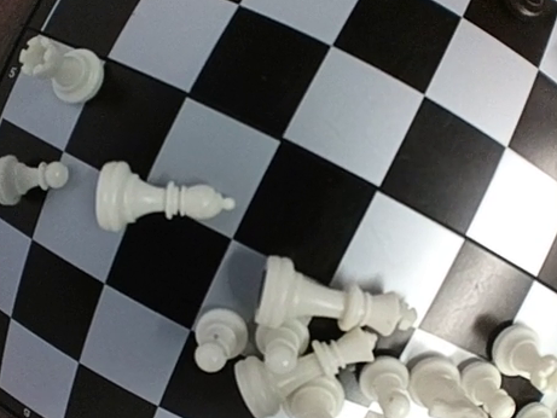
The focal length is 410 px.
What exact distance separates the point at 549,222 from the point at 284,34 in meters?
0.105

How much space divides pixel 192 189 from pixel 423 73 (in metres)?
0.076

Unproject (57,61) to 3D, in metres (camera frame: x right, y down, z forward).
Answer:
(-0.061, -0.041, 0.096)

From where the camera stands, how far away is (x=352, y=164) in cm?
11.7

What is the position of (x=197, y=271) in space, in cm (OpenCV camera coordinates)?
(-2.4, 1.8, 12.0)

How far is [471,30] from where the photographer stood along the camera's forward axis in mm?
113

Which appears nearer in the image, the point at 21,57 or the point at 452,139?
the point at 21,57

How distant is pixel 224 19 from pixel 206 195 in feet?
0.179

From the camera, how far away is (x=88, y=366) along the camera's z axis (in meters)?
0.123

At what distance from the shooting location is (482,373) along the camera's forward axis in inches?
4.40

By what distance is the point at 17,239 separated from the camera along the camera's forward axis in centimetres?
12.2

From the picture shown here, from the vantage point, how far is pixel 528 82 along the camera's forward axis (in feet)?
0.370

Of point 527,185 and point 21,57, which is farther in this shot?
point 527,185

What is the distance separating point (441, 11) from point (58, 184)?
5.21 inches

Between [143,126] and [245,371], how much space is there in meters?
0.078

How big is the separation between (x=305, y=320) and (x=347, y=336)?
0.53 inches

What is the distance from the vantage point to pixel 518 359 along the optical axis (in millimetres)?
107

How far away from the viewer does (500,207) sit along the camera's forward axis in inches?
4.54

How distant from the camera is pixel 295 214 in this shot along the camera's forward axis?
11.8 centimetres

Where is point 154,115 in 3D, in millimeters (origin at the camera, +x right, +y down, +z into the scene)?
(-38, -29, 118)
